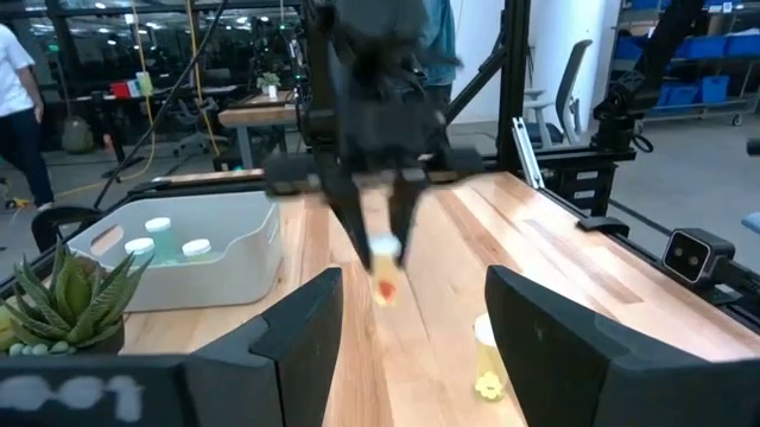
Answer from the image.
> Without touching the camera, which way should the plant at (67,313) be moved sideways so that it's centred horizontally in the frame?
right
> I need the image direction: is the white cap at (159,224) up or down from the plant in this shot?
up
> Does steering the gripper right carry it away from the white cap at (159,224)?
yep
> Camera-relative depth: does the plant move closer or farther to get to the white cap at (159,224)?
farther
